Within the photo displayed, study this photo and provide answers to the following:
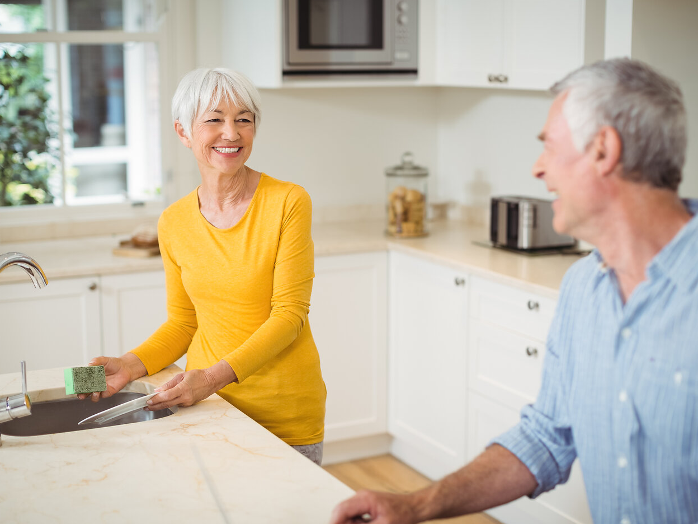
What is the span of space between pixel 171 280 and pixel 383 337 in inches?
68.7

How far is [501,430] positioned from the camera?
2935 millimetres

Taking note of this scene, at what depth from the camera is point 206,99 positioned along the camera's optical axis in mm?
1775

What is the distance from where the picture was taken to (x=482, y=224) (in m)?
3.86

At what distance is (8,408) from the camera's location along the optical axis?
1462 millimetres

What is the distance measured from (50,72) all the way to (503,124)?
1924 mm

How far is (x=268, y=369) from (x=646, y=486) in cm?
87

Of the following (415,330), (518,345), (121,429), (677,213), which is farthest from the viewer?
(415,330)

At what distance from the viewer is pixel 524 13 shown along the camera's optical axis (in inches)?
121

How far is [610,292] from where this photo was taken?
1.23 m

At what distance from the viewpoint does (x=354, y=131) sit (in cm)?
399

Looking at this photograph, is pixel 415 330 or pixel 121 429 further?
pixel 415 330

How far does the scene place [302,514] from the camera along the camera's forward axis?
3.99 ft

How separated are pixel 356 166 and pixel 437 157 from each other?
0.44 m

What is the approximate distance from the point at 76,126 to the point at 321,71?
1058 millimetres

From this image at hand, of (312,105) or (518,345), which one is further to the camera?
(312,105)

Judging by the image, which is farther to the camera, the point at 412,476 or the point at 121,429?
the point at 412,476

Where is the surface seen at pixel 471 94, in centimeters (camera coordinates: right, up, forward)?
(57, 78, 392)

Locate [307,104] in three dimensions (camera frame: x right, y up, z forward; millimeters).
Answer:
(-190, 717, 3863)

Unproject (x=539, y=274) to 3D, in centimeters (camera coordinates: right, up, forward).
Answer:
(64, -4, 283)

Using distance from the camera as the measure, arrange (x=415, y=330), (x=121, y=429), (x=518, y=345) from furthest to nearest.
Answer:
(x=415, y=330), (x=518, y=345), (x=121, y=429)

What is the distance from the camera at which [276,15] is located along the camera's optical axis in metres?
3.30

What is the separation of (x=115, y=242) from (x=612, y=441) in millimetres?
2650
